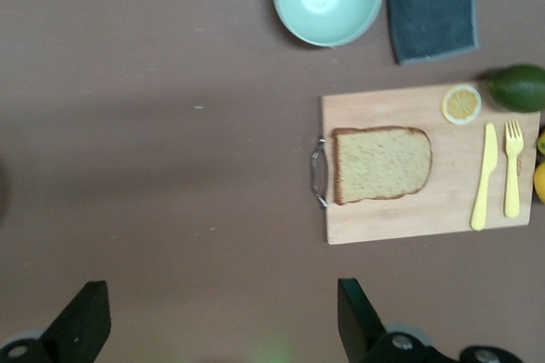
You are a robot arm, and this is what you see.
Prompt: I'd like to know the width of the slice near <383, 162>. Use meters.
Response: 0.148

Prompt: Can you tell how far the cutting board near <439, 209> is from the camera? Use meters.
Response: 0.614

